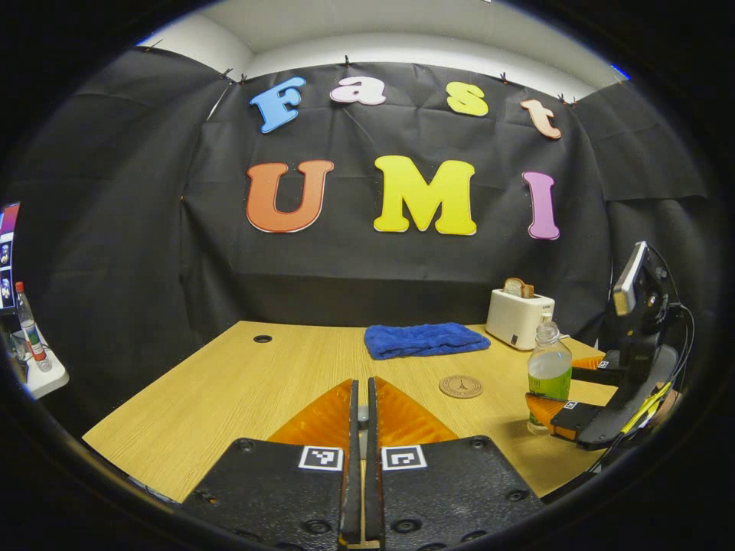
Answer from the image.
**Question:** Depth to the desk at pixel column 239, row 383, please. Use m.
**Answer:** 0.360 m

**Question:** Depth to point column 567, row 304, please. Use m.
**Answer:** 0.700 m

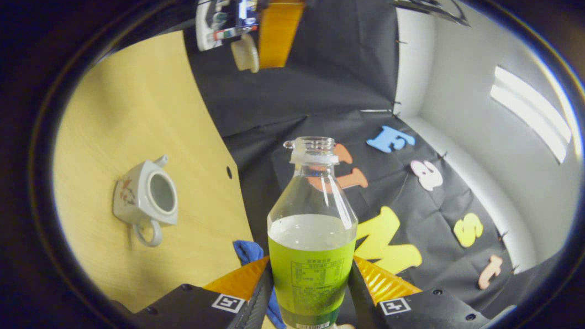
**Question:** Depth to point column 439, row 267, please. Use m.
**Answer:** 0.447 m

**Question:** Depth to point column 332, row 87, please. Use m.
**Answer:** 1.181 m

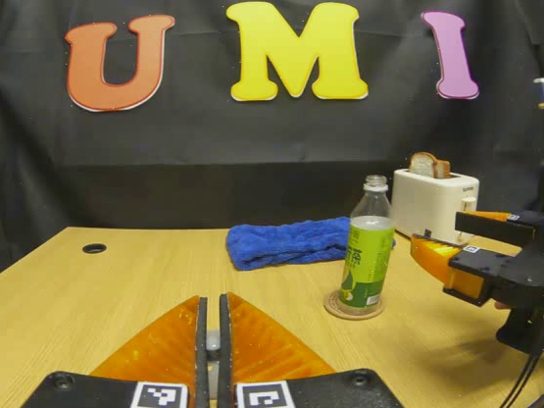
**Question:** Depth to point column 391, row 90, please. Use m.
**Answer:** 0.680 m

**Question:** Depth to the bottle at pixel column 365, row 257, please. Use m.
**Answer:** 0.354 m

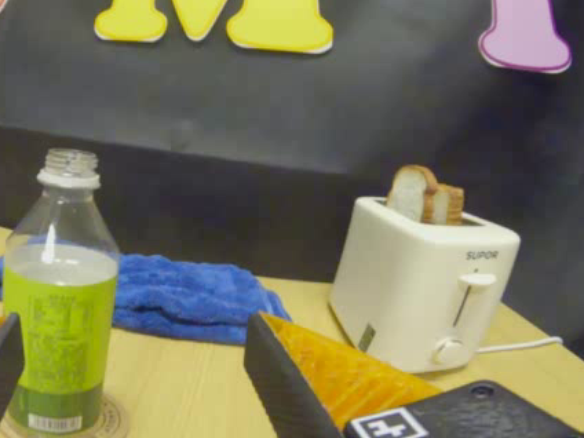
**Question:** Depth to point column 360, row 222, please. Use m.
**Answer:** 0.508 m

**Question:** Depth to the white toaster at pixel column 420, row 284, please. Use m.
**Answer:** 0.374 m

